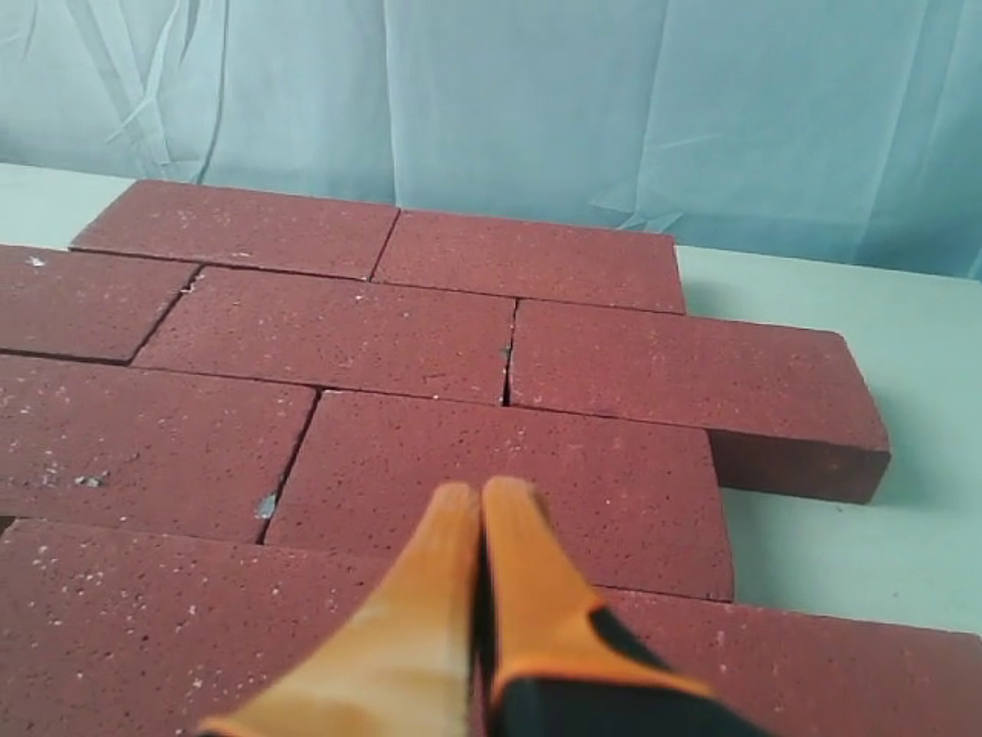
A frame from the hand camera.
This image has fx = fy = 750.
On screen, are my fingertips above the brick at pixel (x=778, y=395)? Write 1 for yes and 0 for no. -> 0
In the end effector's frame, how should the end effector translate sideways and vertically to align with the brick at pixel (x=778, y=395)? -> right: 19.2 cm, down: 13.5 cm
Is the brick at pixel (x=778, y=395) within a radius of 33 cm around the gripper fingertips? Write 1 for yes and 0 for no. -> 0
